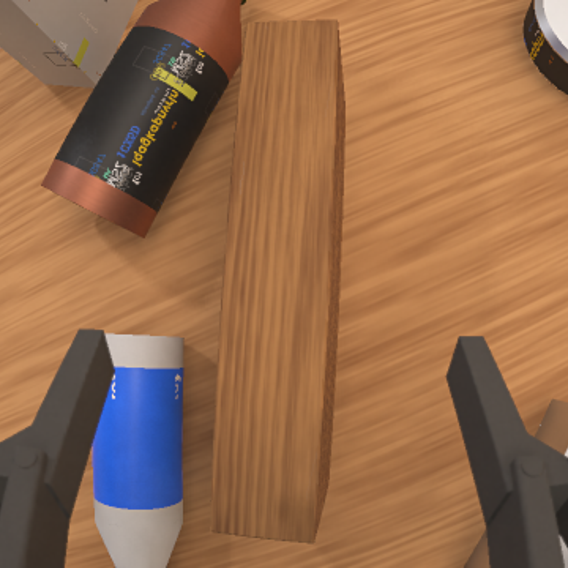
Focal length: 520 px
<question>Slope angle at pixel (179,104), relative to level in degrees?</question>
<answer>Approx. 56 degrees</answer>
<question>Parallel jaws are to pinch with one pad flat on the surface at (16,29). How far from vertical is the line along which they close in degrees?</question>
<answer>Approx. 90 degrees</answer>
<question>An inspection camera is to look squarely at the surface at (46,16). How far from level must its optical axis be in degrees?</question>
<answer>Approx. 0 degrees</answer>
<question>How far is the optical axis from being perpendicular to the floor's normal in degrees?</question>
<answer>Approx. 79 degrees</answer>
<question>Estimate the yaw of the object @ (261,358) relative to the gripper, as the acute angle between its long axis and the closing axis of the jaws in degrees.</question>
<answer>Approx. 88 degrees</answer>
